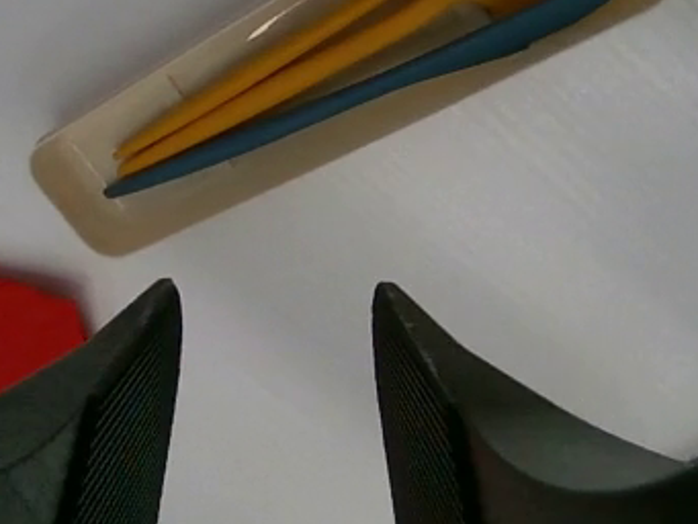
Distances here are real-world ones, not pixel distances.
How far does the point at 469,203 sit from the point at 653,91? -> Approximately 6.3 cm
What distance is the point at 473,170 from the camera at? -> Approximately 24.7 cm
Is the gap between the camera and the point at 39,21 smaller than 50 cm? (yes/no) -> Yes
